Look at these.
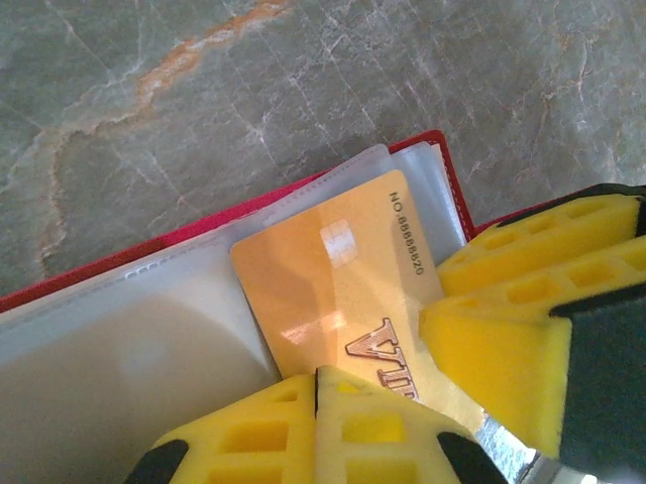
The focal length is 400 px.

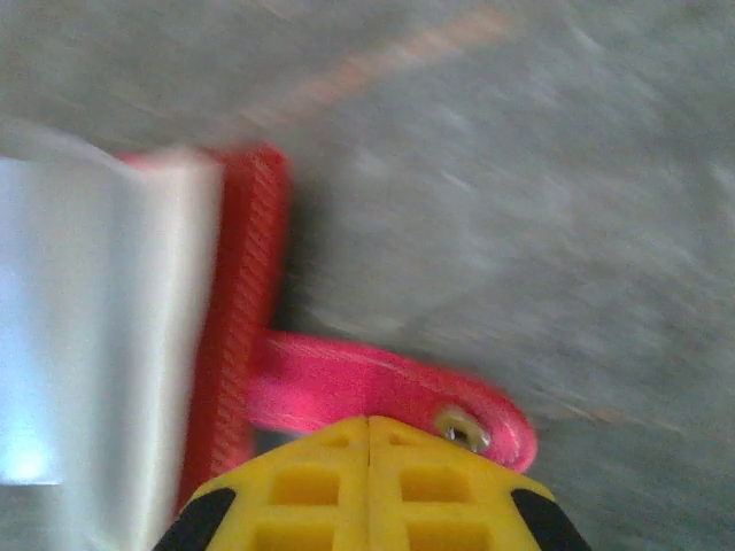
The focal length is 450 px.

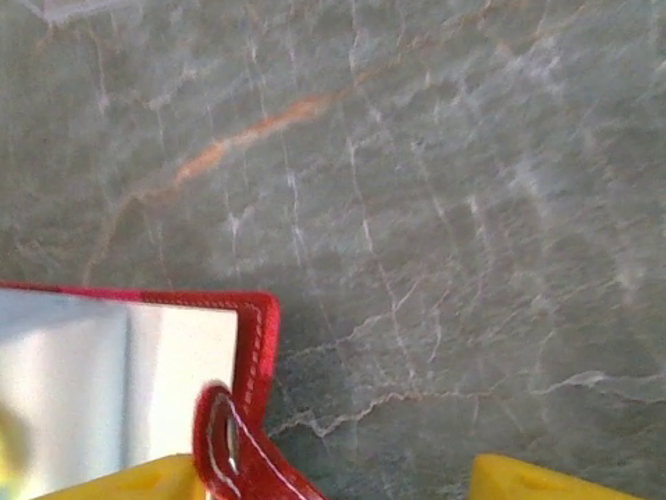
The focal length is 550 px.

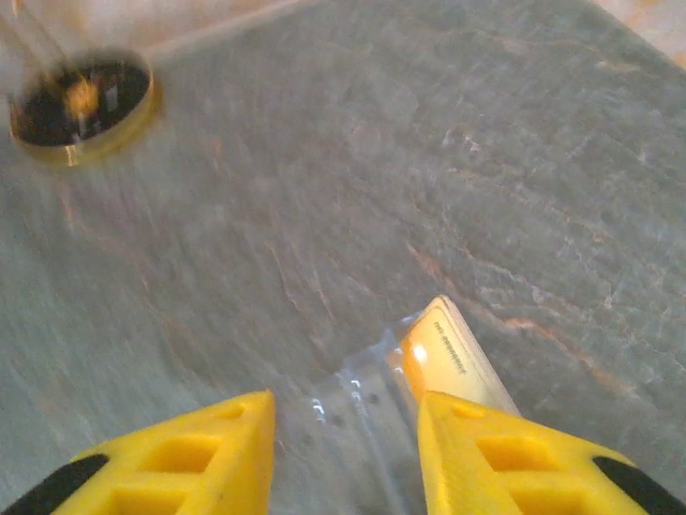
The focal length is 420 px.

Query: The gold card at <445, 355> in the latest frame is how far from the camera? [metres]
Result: The z-distance from the camera to the gold card at <445, 355> in the latest frame is 0.185 m.
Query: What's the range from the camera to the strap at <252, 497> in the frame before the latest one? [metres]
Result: Along the camera's viewing axis, the strap at <252, 497> in the frame before the latest one is 0.099 m out.
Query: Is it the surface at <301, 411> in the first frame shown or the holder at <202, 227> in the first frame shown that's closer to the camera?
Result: Between the surface at <301, 411> in the first frame shown and the holder at <202, 227> in the first frame shown, the one closer to the camera is the surface at <301, 411> in the first frame shown.
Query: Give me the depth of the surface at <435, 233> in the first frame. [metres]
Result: The range from the camera to the surface at <435, 233> in the first frame is 0.128 m.
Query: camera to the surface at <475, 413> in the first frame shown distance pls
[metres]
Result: The camera's distance to the surface at <475, 413> in the first frame shown comes out to 0.118 m.
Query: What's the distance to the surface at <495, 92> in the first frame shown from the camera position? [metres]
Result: Along the camera's viewing axis, the surface at <495, 92> in the first frame shown is 0.175 m out.
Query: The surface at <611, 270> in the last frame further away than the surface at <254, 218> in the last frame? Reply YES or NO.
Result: NO
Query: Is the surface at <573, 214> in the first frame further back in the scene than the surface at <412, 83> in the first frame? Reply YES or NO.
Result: NO
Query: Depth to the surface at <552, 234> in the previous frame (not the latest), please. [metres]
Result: Seen from the camera, the surface at <552, 234> in the previous frame (not the latest) lies at a depth of 0.116 m.
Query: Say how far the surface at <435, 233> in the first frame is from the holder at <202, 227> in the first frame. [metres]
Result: Straight-line distance, the surface at <435, 233> in the first frame to the holder at <202, 227> in the first frame: 0.074 m.
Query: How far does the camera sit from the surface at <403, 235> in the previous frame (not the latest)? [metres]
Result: Looking through the camera, the surface at <403, 235> in the previous frame (not the latest) is about 0.132 m away.
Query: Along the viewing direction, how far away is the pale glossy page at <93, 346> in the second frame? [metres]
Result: The pale glossy page at <93, 346> in the second frame sits 0.104 m from the camera.
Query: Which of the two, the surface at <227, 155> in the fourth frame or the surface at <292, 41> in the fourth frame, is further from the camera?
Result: Between the surface at <292, 41> in the fourth frame and the surface at <227, 155> in the fourth frame, the one that lies farther from the camera is the surface at <292, 41> in the fourth frame.
